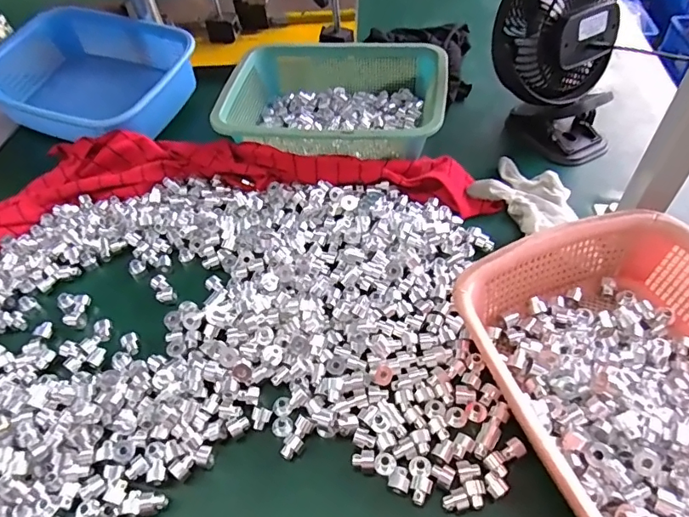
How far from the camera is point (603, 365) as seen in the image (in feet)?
1.24

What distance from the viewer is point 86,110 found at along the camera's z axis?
2.566 ft

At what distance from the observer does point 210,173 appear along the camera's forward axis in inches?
23.46

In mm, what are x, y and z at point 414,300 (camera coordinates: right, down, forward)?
(67, 40, 469)

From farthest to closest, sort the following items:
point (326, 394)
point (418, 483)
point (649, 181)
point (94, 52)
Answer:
point (94, 52) → point (649, 181) → point (326, 394) → point (418, 483)

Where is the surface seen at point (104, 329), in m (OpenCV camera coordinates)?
(-0.229, 0.068, 0.472)

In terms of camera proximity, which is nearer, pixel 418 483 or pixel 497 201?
pixel 418 483

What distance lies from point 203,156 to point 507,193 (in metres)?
0.35

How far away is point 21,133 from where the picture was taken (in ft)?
2.35

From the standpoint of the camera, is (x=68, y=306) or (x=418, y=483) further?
(x=68, y=306)

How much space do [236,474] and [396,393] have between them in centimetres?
14.4

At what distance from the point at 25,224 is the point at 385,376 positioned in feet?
1.48

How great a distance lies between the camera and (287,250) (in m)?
0.51

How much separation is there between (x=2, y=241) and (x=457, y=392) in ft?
1.68

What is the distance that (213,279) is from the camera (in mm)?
499

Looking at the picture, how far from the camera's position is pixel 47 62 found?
2.461ft

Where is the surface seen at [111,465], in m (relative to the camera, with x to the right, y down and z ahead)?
(-0.182, 0.162, 0.386)

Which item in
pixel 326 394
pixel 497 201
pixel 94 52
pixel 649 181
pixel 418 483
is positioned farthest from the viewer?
pixel 94 52

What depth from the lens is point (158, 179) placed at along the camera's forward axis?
1.949ft

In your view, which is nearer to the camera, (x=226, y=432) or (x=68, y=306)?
(x=226, y=432)

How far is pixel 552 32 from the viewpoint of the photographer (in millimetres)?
514

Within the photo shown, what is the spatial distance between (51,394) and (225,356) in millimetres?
147

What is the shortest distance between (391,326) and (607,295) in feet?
0.66
